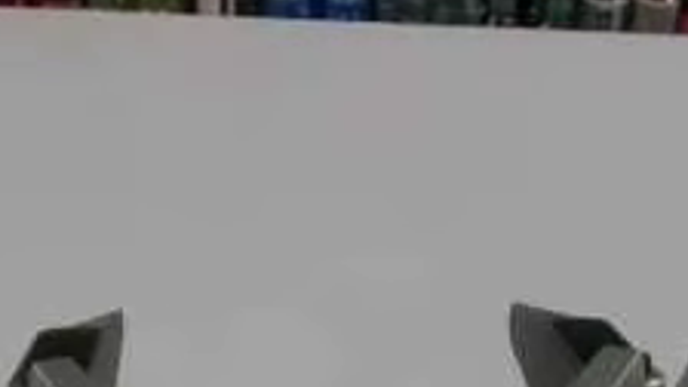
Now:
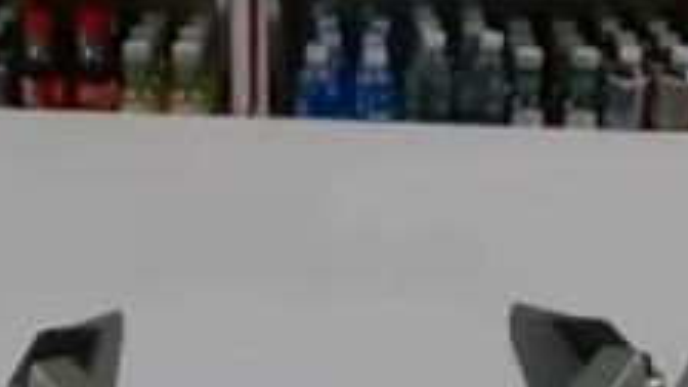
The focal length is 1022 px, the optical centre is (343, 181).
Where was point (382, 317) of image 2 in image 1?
[329, 217]
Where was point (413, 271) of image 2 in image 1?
[365, 170]
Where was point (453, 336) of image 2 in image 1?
[404, 236]
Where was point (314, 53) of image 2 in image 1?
out of view
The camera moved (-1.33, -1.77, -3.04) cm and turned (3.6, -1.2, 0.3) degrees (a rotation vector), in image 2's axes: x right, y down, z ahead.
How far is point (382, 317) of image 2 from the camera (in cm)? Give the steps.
Same point in image 1: (329, 217)
Lens distortion: small
Without the rotation = (329, 217) rotated by (-3.6, 1.2, -0.3) degrees = (351, 282)
Parallax in y = 282 - 317 = -35 px
Pixels from centre = 282 - 181 = 101 px
Depth = (focal length · move down - pixels from centre · move ahead) / parallax = (1022 · (-1.77) - 101 · (-3.04)) / (-35) = (-1808.94 - (-307.04)) / (-35) = -1501.9 / (-35) = 42.9 cm
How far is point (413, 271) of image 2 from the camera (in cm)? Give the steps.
Same point in image 1: (365, 170)
Lens distortion: small
Without the rotation = (365, 170) rotated by (-3.6, 1.2, -0.3) degrees = (387, 234)
Parallax in y = 234 - 271 = -37 px
Pixels from centre = 234 - 181 = 53 px
Depth = (focal length · move down - pixels from centre · move ahead) / parallax = (1022 · (-1.77) - 53 · (-3.04)) / (-37) = (-1808.94 - (-161.12)) / (-37) = -1647.82 / (-37) = 44.5 cm
